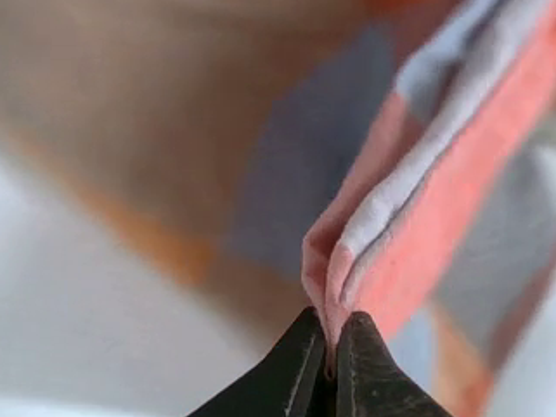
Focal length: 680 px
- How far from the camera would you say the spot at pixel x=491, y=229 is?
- approximately 12.5 inches
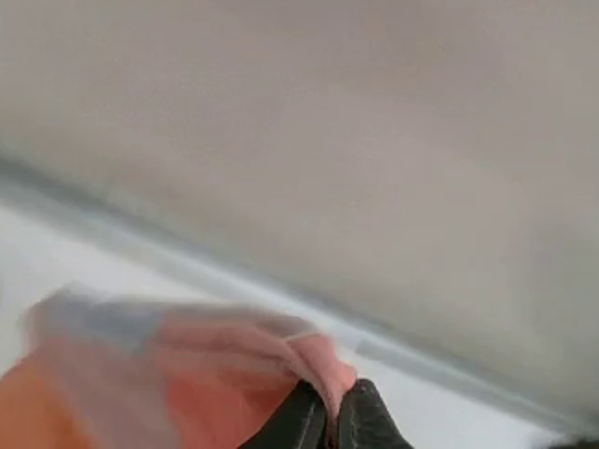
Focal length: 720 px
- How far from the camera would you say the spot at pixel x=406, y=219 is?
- approximately 21.6 inches
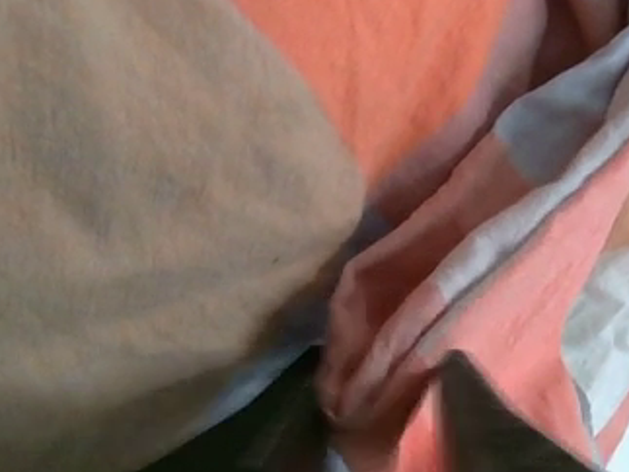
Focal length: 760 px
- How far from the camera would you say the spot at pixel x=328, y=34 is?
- approximately 4.3 inches
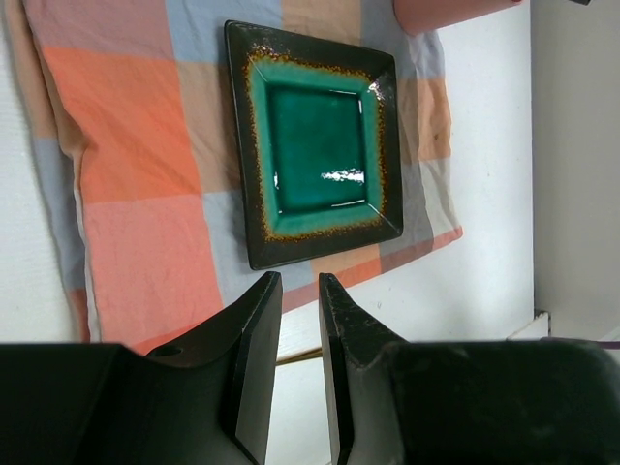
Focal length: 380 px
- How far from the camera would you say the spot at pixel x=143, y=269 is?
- approximately 11.0 inches
